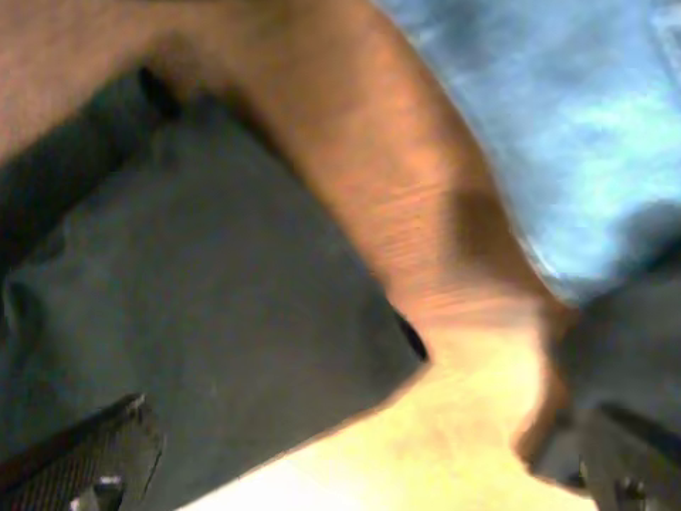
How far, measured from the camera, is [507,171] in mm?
128

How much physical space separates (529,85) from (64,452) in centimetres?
11.8

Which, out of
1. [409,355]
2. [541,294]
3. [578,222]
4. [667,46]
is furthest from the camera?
[409,355]

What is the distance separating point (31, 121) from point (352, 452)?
212mm

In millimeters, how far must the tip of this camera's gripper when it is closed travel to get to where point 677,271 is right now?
83

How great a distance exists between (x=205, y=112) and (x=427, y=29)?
9.7cm

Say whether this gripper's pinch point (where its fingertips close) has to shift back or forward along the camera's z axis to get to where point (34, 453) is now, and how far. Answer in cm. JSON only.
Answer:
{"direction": "back", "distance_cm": 2.5}

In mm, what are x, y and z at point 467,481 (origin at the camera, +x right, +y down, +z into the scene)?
(65, 115, 229)

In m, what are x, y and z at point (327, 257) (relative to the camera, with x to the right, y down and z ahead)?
(-0.005, 0.001, 0.199)

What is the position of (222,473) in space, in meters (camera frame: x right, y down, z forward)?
(-0.063, 0.116, 0.249)

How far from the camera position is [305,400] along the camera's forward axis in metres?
0.227

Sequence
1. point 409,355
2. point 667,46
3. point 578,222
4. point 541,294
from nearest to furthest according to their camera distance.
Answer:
point 667,46 → point 578,222 → point 541,294 → point 409,355

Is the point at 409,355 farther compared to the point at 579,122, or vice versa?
the point at 409,355

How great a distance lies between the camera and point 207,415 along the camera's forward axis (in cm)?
23.9

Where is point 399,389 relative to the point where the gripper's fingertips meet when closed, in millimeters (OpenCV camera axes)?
(22, 29, 122)

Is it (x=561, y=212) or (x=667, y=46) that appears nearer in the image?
(x=667, y=46)

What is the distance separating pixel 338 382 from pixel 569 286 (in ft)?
0.403

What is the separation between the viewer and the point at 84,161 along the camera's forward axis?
0.205 metres

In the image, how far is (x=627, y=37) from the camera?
0.308 ft

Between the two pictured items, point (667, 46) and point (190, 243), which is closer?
point (667, 46)

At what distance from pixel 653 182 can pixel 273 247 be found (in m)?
0.143

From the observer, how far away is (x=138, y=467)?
92 millimetres

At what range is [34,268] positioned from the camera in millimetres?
227

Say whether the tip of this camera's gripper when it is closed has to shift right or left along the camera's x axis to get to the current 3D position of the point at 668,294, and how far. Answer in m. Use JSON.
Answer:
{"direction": "right", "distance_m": 0.076}

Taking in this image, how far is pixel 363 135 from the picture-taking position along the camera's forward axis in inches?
6.99

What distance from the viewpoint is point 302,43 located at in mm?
170

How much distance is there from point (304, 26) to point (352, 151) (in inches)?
1.88
